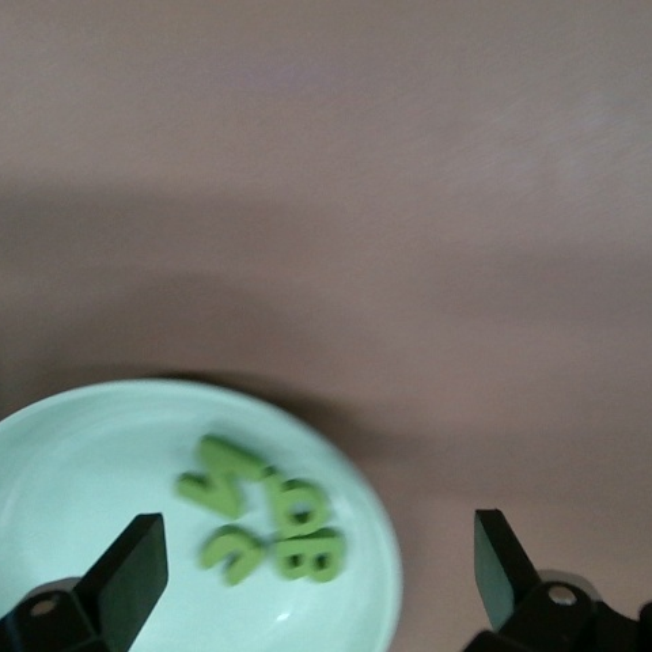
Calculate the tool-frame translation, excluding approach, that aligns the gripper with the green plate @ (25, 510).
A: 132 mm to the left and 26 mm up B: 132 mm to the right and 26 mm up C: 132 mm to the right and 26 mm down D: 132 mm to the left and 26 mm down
D
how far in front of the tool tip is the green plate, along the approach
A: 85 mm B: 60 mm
B
